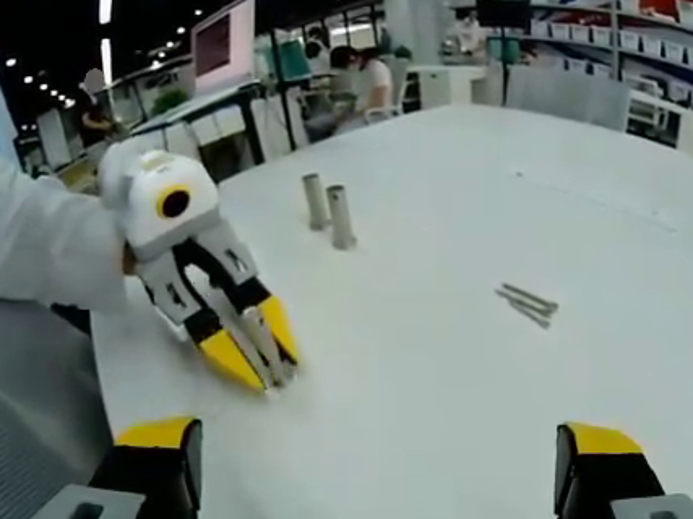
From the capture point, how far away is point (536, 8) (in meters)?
3.602

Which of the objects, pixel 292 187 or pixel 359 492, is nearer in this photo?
pixel 359 492

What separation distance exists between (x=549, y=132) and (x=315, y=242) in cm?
66.9

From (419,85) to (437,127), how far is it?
2.978 m

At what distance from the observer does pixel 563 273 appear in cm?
27.1

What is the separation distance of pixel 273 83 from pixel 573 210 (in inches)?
76.32

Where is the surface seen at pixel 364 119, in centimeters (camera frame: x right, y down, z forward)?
(11.0, -94.1, 216.2)

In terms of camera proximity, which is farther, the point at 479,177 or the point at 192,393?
the point at 479,177

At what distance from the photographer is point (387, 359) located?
230mm

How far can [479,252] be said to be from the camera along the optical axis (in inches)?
12.60

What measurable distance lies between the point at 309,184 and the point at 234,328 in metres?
0.182

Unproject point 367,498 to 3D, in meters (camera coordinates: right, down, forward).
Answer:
(0.009, 0.126, 0.149)

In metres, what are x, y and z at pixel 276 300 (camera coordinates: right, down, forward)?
(-0.050, 0.029, 0.239)

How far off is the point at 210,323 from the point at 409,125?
0.767 metres

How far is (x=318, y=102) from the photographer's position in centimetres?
257.5

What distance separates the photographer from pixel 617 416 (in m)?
0.148

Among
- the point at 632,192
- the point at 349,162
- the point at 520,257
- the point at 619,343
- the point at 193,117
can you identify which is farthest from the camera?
the point at 193,117

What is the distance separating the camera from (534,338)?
21.9 cm

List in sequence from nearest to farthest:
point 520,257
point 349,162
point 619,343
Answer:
point 619,343
point 520,257
point 349,162

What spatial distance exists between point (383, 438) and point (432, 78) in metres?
3.645

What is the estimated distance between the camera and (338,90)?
2.421m

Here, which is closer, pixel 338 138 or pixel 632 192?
pixel 632 192

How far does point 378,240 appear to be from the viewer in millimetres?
366
